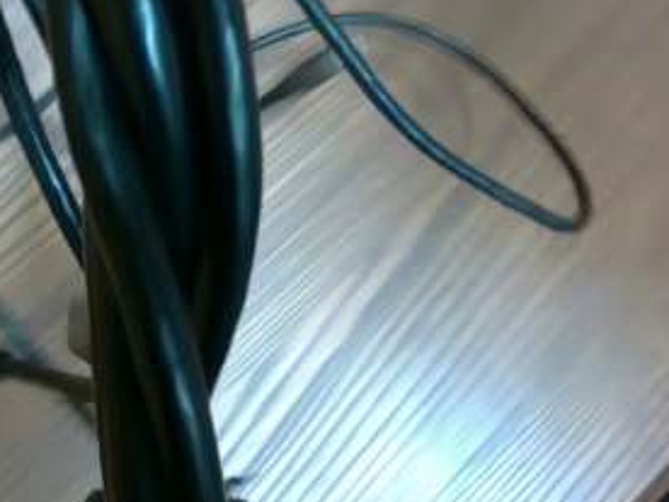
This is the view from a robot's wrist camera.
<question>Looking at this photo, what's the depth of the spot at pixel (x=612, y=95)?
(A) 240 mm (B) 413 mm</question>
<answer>B</answer>
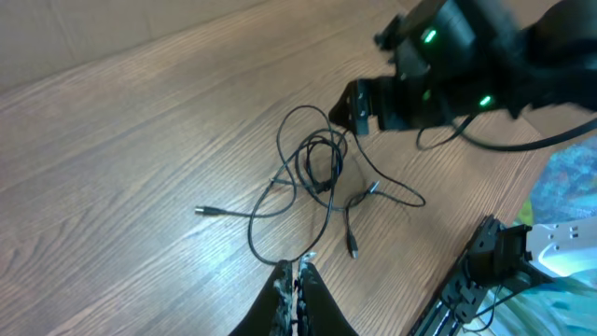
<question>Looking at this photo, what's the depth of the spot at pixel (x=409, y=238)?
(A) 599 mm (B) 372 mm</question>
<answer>A</answer>
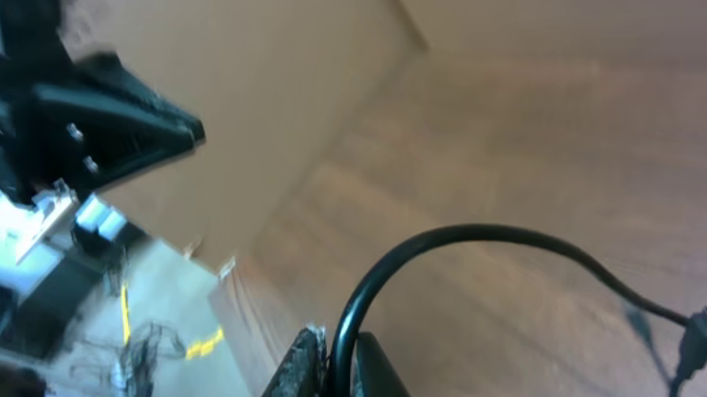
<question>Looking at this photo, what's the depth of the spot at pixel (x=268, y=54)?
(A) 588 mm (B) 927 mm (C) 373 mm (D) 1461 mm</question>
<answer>B</answer>
